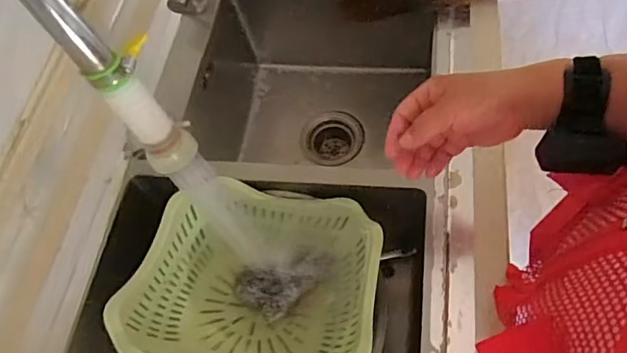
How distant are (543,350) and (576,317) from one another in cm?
3.9

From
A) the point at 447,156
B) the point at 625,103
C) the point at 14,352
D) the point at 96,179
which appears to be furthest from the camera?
the point at 96,179

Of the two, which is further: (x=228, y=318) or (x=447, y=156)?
(x=228, y=318)

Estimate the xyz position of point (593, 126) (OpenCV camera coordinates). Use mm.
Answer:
(237, -42, 397)

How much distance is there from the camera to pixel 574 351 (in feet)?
1.004

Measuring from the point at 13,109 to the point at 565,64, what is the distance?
0.613m

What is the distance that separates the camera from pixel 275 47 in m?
0.953

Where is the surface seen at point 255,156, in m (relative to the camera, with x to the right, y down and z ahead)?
(-0.092, -0.034, 0.873)

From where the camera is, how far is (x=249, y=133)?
87.3 centimetres

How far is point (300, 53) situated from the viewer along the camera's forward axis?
96.4 cm

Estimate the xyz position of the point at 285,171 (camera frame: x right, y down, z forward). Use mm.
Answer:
(-31, -6, 648)

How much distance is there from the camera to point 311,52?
0.958 m

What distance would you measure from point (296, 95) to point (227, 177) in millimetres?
348

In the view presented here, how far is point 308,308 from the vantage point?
23.42 inches

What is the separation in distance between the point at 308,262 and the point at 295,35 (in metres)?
0.479

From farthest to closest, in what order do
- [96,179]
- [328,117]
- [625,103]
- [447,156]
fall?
[328,117] > [96,179] > [447,156] > [625,103]

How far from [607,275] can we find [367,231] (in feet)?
1.050

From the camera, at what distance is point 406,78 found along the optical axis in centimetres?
90.9

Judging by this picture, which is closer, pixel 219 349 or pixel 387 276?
pixel 219 349

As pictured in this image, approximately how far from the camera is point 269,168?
25.59 inches

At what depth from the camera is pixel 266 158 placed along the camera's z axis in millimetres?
878

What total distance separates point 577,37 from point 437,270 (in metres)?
1.703

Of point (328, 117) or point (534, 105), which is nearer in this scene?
point (534, 105)
